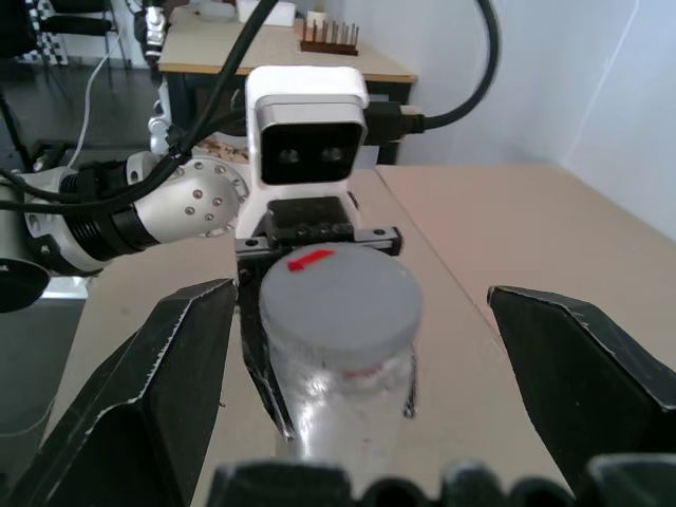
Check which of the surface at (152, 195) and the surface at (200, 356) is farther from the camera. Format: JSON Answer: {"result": "surface at (152, 195)"}
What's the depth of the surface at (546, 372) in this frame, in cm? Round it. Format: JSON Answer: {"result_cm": 8}
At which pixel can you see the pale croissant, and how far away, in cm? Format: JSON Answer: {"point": null, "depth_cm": null}
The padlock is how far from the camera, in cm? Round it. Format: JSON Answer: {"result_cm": null}
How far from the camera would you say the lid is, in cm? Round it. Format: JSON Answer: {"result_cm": 12}
